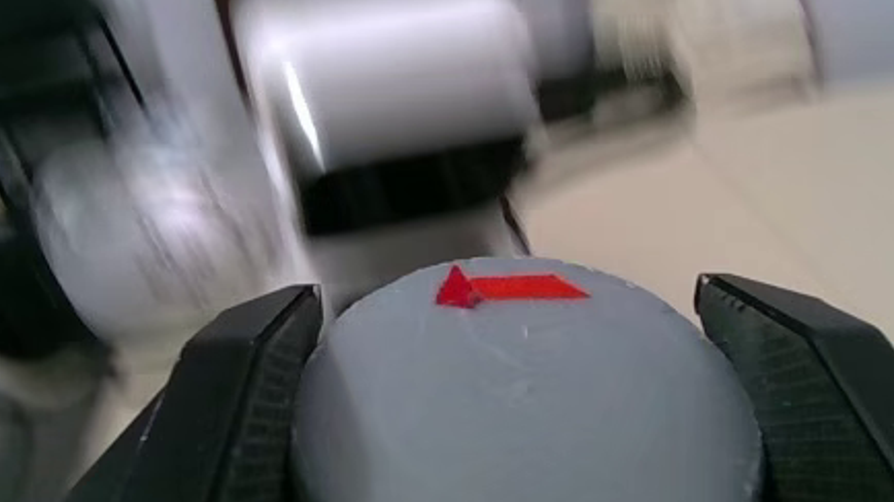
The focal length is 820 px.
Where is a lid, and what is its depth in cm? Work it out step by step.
Location: (524, 451)
Endpoints: (297, 462), (761, 462)
Size in pixels = 761 - 297 = 464 px
Physical size ~ 4.4 cm
Depth = focal length * physical size / size in pixels = 820 * 4.4 / 464 = 7.8 cm
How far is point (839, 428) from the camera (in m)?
0.069
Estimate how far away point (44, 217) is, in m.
0.239
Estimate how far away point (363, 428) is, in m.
0.078
